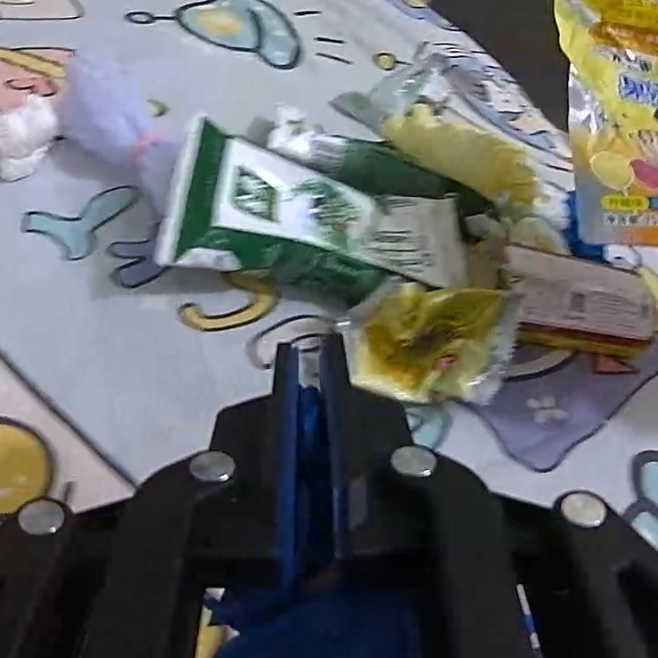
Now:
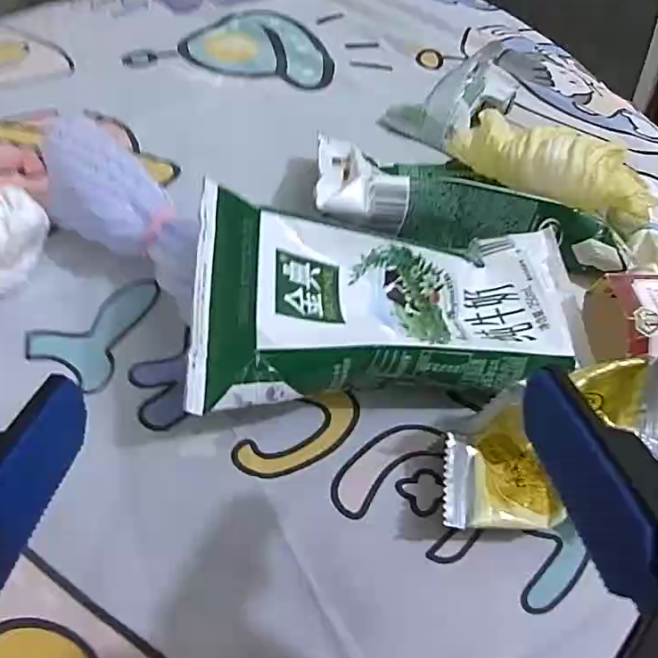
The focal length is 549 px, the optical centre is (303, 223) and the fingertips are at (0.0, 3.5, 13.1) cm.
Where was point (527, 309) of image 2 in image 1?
[418, 251]
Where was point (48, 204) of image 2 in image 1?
[60, 114]
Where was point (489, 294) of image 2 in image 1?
[391, 235]
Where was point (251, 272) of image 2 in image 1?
[216, 175]
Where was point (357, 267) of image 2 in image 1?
[294, 190]
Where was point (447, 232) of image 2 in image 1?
[366, 185]
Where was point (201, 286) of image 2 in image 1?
[179, 180]
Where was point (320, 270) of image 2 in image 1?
[266, 187]
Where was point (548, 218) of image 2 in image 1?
[450, 192]
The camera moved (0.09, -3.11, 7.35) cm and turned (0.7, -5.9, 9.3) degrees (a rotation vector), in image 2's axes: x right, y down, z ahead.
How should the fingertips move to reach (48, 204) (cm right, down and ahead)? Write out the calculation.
Same point in image 1: (60, 114)
Lens distortion: too large to triangulate
Estimated depth: about 26.0 cm
Right of the camera: about -13.1 cm
Down from the camera: about -1.0 cm
From the fingertips = (right, down, depth) - fingertips = (-13.1, -1.0, 26.0) - (0.0, 3.5, 13.1) = (-13.1, -4.5, 12.9) cm
Between the fingers? no
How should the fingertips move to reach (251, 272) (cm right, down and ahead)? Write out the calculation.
Same point in image 1: (216, 175)
Lens distortion: small
With the camera's turn undone = (216, 175) rotated by (-0.7, 5.9, -9.3) degrees = (267, 192)
Parallax in y = 192 - 272 = -80 px
Pixels from centre = 192 - 223 = -31 px
Depth = (focal length * move down - pixels from centre * move ahead) / parallax = (549 * (-3.11) - (-31) * 7.35) / (-80) = (-1707.39 - (-227.85)) / (-80) = -1479.54 / (-80) = 18.5 cm
Right of the camera = (x - centre x) * depth / focal length = (251 - 303) * 18.5 / 549 = -1.8 cm
Down from the camera = (y - centre y) * depth / focal length = (272 - 223) * 18.5 / 549 = 1.7 cm
From the fingertips = (right, down, depth) - fingertips = (-1.8, 1.7, 18.5) - (0.0, 3.5, 13.1) = (-1.8, -1.8, 5.4) cm
Between the fingers? no
